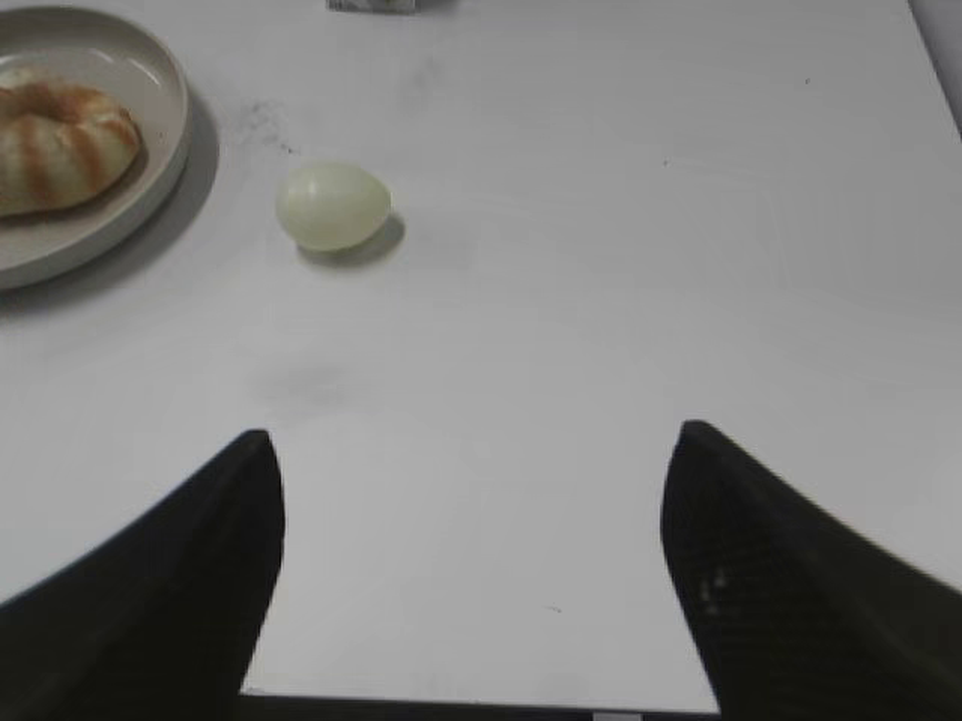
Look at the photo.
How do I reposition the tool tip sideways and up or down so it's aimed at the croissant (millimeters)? 215 to the left, 1 up
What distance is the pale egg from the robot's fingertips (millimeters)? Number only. 283
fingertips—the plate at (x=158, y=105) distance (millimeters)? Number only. 430
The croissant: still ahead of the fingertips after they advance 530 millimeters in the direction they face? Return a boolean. false
